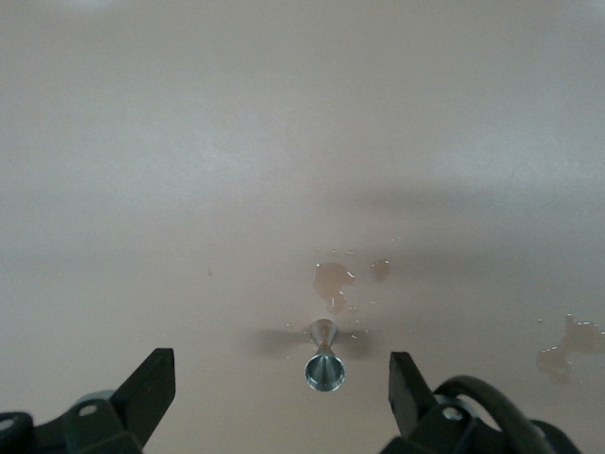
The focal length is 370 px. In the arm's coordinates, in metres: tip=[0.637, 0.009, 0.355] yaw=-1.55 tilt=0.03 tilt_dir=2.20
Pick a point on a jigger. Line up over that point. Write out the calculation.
Jigger: pixel (324, 357)
Where the gripper would land: (305, 247)
Error right in the picture: about 0.023 m
Error up in the picture: about -0.123 m
Picture right, in the arm's axes = (cos(yaw), sin(yaw)) = (cos(-1.55), sin(-1.55)) = (0.021, -1.000)
Picture up, in the arm's axes = (-sin(yaw), cos(yaw)) = (1.000, 0.021)
Move = error right * picture right + error up * picture up = 0.023 * (0.021, -1.000) + (-0.123) * (1.000, 0.021) = (-0.123, -0.026) m
Goal = tip + move = (0.637, 0.009) + (-0.123, -0.026) = (0.514, -0.017) m
Distance to move = sqrt((-0.123)^2 + (-0.026)^2) = 0.126 m
Already lined up (within 0.02 m)? 0.126 >= 0.02, so no
